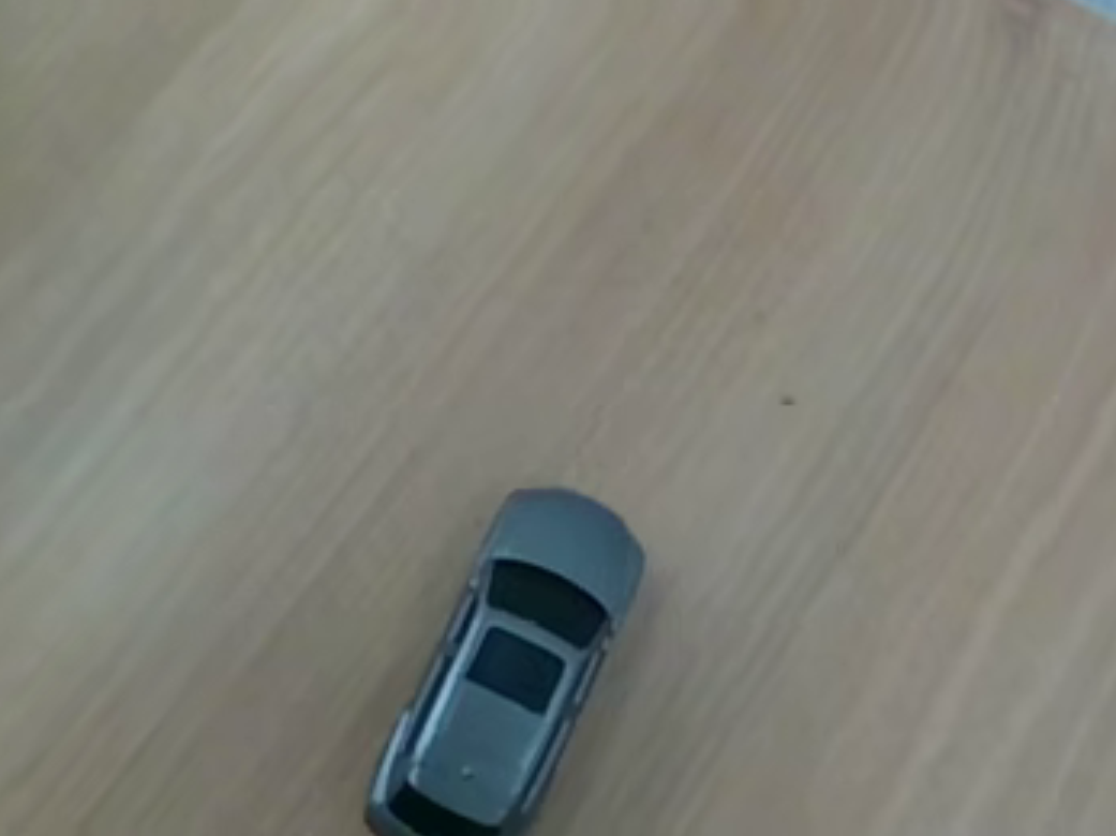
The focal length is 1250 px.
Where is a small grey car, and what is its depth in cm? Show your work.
Position in the image: (509, 683)
Endpoints: (439, 649), (576, 714)
Size in pixels = √((576 - 439)² + (714 - 649)²) = 152 px
Real size ≈ 2.4 cm
Distance = focal length · real size / size in pixels = 1250 · 2.4 / 152 = 19.7 cm
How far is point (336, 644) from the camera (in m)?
0.218
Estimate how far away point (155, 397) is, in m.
0.231
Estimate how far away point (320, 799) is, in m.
0.210
